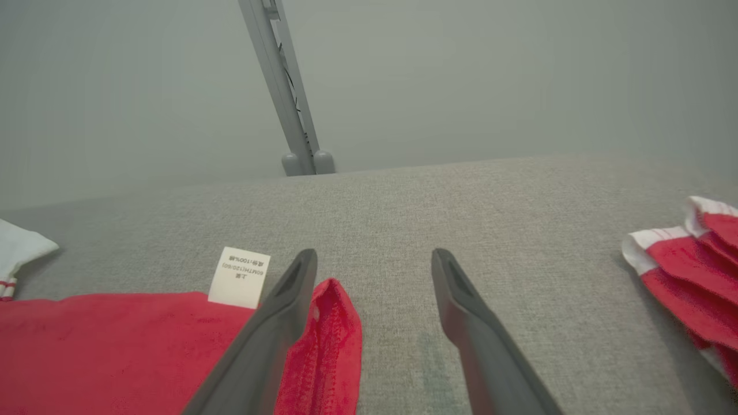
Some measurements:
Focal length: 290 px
Question: If the robot picked up the label seen at [239, 275], which horizontal direction would it need to carry it to reach the garment seen at [108, 353]?
Answer: left

Question: Would the label seen at [239, 275] turn out too wide for fingers spreading to 5cm? Return a boolean.
Answer: false

Question: To land on the garment seen at [108, 353], should the label seen at [239, 275] move up or down on screen?
Answer: down

